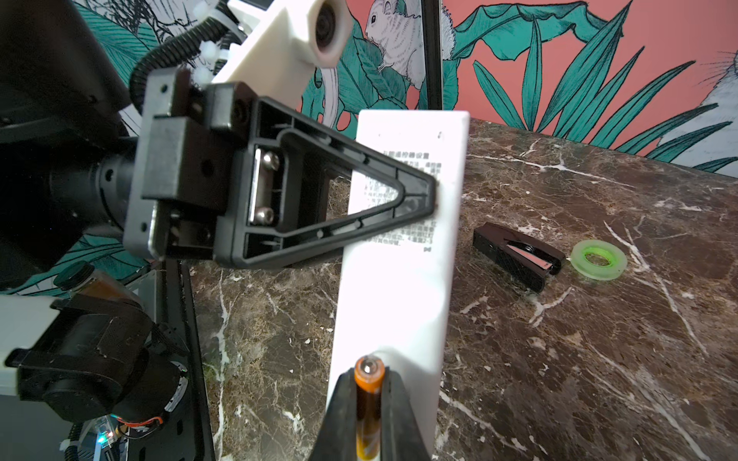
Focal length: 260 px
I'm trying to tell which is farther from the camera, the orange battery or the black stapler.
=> The black stapler, I'd say.
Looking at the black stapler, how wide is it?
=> 0.050 m
